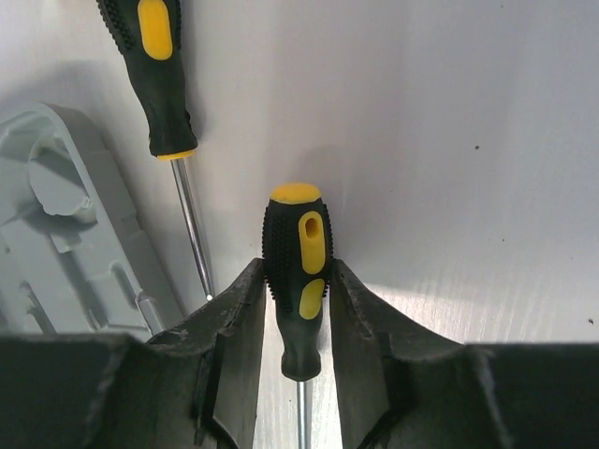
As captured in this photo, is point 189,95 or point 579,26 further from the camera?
point 189,95

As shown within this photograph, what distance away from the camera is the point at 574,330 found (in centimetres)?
13.7

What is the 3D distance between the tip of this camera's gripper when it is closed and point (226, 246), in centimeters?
3.3

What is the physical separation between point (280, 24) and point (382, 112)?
0.156 feet

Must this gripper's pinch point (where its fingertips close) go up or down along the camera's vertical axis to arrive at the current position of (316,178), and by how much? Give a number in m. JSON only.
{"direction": "up", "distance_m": 0.035}

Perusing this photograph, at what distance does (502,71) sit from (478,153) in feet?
0.088

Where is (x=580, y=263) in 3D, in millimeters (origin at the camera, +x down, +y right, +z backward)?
(14, 100, -129)

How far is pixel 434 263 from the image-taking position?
0.141 m

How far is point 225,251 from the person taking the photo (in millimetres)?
160

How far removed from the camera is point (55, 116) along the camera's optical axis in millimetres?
137

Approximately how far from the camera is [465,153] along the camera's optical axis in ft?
0.417

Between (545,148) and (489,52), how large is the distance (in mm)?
37

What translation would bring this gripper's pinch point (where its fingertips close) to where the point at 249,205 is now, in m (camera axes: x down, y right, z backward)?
(-0.025, -0.020, -0.002)

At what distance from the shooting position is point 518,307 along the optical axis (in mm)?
139

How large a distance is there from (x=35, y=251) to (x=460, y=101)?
0.187m

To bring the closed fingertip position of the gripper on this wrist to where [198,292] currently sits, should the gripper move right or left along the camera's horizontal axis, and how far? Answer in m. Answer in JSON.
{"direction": "left", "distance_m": 0.046}

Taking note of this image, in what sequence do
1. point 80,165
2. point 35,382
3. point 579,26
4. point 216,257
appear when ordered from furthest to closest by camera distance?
1. point 216,257
2. point 80,165
3. point 579,26
4. point 35,382

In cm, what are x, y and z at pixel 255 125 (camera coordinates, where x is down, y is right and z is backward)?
(-3.8, -1.8, -14.1)

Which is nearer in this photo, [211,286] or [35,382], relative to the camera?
[35,382]

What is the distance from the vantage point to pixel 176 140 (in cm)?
13.5

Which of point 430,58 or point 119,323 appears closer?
point 430,58

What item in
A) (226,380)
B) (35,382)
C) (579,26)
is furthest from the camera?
(579,26)

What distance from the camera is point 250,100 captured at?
5.45 inches

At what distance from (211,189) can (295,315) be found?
62mm

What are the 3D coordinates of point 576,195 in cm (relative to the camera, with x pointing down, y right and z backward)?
(-1.0, 9.3, -12.3)

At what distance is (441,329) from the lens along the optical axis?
149mm

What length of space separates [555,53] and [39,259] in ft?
0.711
